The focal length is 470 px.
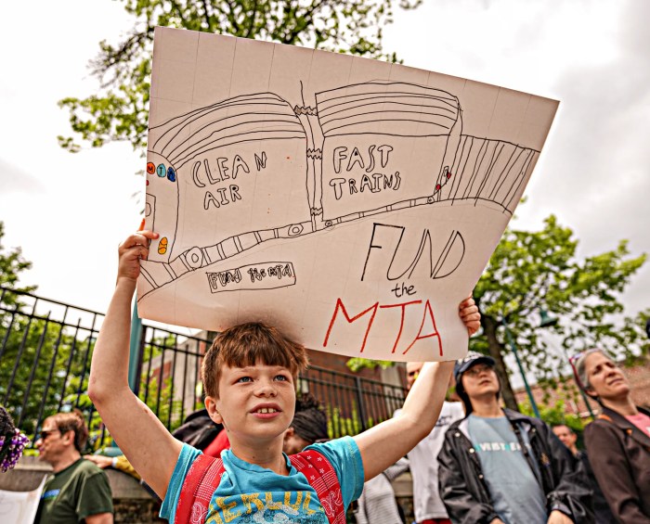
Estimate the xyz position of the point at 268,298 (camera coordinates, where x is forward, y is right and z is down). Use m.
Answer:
(1.45, -0.17, 0.11)

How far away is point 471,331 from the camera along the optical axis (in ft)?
5.45

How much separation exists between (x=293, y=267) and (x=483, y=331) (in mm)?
15345

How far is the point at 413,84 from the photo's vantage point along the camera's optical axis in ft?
4.32

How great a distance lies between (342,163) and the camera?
1.36m

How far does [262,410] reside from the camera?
1.29 meters

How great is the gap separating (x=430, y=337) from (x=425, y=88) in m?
0.78

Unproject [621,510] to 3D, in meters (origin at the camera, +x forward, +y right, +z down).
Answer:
(2.47, 1.57, 1.31)

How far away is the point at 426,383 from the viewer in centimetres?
163

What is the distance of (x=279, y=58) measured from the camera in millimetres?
1244

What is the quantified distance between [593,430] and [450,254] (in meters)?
2.10

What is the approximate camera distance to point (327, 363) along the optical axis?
19312mm

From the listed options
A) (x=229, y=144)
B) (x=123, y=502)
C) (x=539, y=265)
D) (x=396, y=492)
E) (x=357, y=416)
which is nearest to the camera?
(x=229, y=144)

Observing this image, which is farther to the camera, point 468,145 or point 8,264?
point 8,264

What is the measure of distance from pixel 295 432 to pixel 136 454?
1.77 meters

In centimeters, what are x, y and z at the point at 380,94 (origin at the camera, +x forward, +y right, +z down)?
(132, 16, -47)

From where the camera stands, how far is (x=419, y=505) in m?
3.33

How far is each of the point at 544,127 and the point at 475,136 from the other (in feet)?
0.74

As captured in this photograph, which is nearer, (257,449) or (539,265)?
(257,449)

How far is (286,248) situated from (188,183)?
34cm

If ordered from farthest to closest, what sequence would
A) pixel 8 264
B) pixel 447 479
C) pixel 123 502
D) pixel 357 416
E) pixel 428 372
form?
1. pixel 8 264
2. pixel 357 416
3. pixel 123 502
4. pixel 447 479
5. pixel 428 372

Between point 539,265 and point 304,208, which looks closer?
point 304,208

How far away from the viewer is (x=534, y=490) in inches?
98.2
